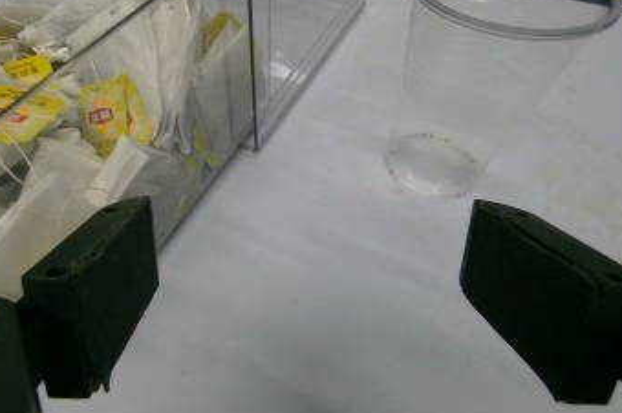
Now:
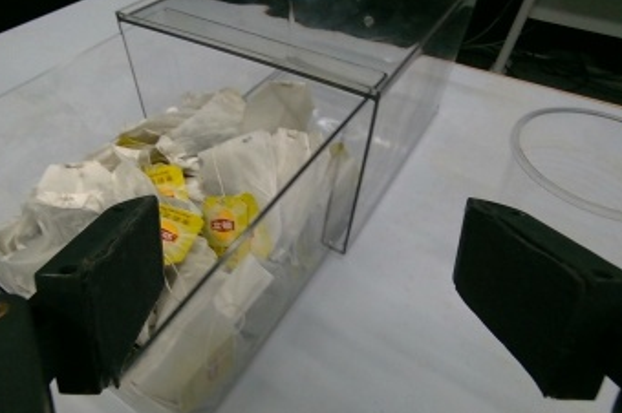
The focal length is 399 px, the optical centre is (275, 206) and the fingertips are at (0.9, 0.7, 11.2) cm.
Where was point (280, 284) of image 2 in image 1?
[172, 175]
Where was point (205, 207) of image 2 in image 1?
[81, 99]
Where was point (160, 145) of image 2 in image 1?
[22, 34]
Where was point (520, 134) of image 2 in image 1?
out of view
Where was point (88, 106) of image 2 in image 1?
out of view
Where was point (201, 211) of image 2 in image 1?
[76, 104]
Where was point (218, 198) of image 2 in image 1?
[92, 85]
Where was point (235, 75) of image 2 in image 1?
out of view
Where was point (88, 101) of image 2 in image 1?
out of view
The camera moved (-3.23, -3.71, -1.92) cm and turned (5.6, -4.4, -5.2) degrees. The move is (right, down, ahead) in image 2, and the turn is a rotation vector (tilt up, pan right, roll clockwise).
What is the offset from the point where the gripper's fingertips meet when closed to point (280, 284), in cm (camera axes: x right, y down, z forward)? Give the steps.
Same point in image 1: (172, 175)
Lens distortion: small
With the camera's turn undone = (172, 175) rotated by (-5.6, 4.4, 5.2) degrees = (206, 207)
Shift in y = 207 - 284 = -77 px
Pixels from centre = 207 - 206 = 1 px
Depth = (focal length × move down - pixels from centre × move ahead) / shift = (399 × (-3.71) - 1 × (-1.92)) / (-77) = (-1480.29 - (-1.92)) / (-77) = -1478.37 / (-77) = 19.2 cm
Right of the camera = (x - centre x) × depth / focal length = (280 - 275) × 19.2 / 399 = 0.2 cm
Down from the camera = (y - centre y) × depth / focal length = (284 - 206) × 19.2 / 399 = 3.8 cm
Offset = (right, down, depth) - fingertips = (0.2, 3.8, 19.2) - (0.9, 0.7, 11.2) = (-0.7, 3.1, 8.0) cm
Between the fingers? no
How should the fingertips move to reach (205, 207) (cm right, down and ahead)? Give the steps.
Same point in image 1: (81, 99)
Lens distortion: small
With the camera's turn undone = (81, 99) rotated by (-5.6, 4.4, 5.2) degrees = (129, 128)
Shift in y = 128 - 207 = -79 px
Pixels from centre = 128 - 206 = -78 px
Depth = (focal length × move down - pixels from centre × move ahead) / shift = (399 × (-3.71) - (-78) × (-1.92)) / (-79) = (-1480.29 - 149.76) / (-79) = -1630.05 / (-79) = 20.6 cm
Right of the camera = (x - centre x) × depth / focal length = (205 - 275) × 20.6 / 399 = -3.6 cm
Down from the camera = (y - centre y) × depth / focal length = (207 - 206) × 20.6 / 399 = 0.1 cm
Offset = (right, down, depth) - fingertips = (-3.6, 0.1, 20.6) - (0.9, 0.7, 11.2) = (-4.5, -0.6, 9.4) cm
Between the fingers? no
